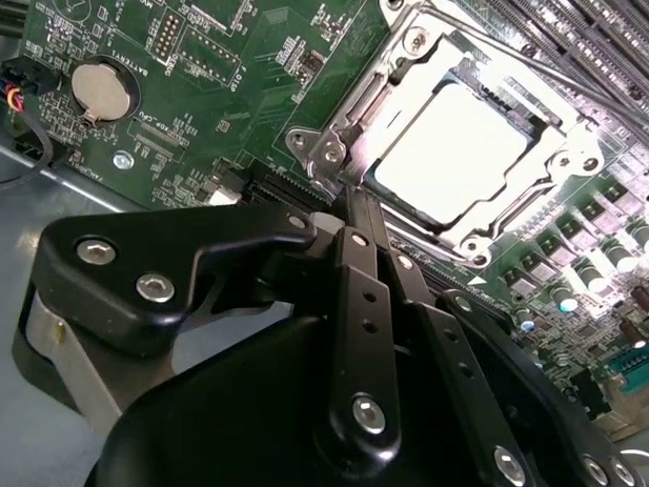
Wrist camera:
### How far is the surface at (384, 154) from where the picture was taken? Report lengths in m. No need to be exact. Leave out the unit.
0.15

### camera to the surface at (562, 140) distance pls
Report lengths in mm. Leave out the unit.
143

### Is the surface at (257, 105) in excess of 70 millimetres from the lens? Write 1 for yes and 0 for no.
1

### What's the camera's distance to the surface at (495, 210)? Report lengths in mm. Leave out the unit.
162

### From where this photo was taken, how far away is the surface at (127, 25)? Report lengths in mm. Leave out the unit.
135

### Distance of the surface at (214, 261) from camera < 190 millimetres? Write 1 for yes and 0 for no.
1

